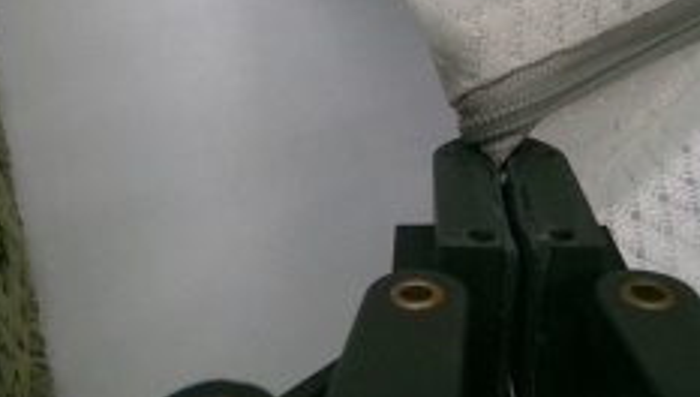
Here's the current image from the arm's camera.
Of the two, point (274, 100) and point (692, 94), which is closest to the camera? Use a full sentence. -> Checking point (274, 100) against point (692, 94), the one with less depth is point (692, 94).
Of the two, point (494, 311) and point (133, 326), which is closest to the camera? Use a full sentence. -> Checking point (494, 311) against point (133, 326), the one with less depth is point (494, 311).
Of the two, point (160, 112) and point (118, 377), which is closest to the camera? Use a full sentence. -> Checking point (160, 112) against point (118, 377), the one with less depth is point (118, 377).
Estimate the distance between the camera and point (298, 178). Roughly is fine. Use a full sentence. -> In this image, the depth of point (298, 178) is roughly 6 in.
I'd like to know the distance between point (494, 311) and point (160, 112). Roughly is fine. Tell me briefly. -> The estimated distance from point (160, 112) to point (494, 311) is 5 in.
